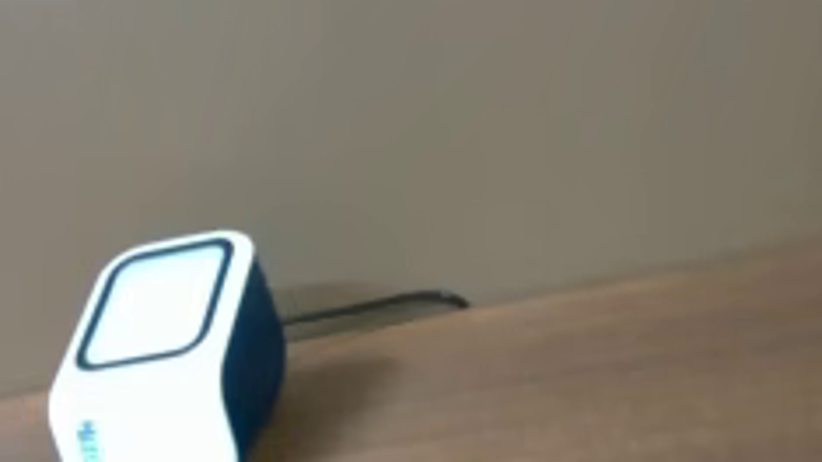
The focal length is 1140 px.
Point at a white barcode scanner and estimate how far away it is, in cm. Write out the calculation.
Position in the image: (169, 376)
Opposite edges: (55, 389), (286, 350)
Apparent size = sqrt((286 - 55)^2 + (389 - 350)^2) = 234 px
Real size: about 11.5 cm
Depth = focal length * real size / apparent size = 1140 * 11.5 / 234 = 56.0 cm
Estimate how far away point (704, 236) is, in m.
0.619
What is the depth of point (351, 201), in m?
0.626
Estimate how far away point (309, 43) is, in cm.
58.7
